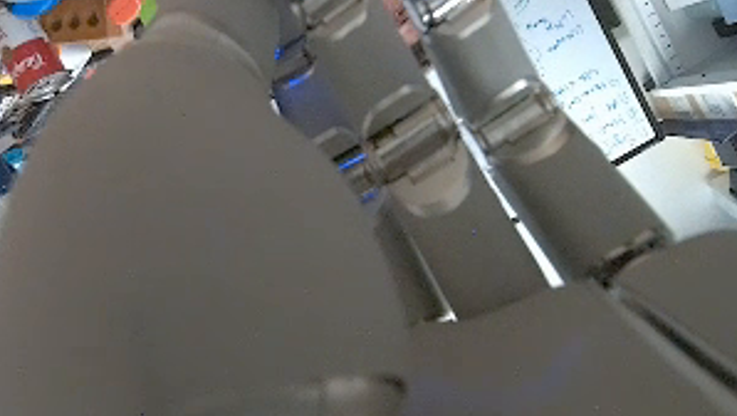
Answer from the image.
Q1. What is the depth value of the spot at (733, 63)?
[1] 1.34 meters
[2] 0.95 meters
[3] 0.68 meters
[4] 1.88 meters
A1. 4

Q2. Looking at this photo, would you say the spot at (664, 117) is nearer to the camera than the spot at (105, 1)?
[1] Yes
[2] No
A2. 2

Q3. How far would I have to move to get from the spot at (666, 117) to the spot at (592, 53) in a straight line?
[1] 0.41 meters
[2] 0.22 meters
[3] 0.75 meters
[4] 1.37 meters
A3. 1

